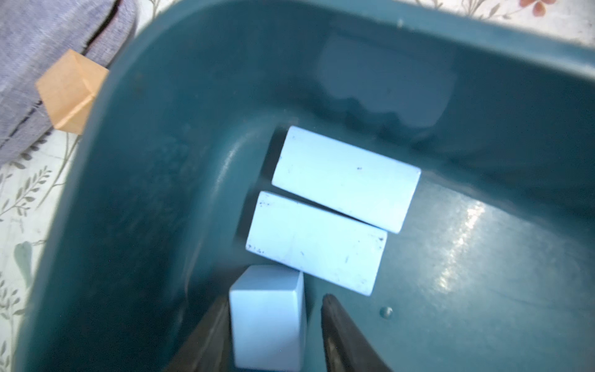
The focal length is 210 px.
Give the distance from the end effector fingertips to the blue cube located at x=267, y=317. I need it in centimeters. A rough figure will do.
~2 centimeters
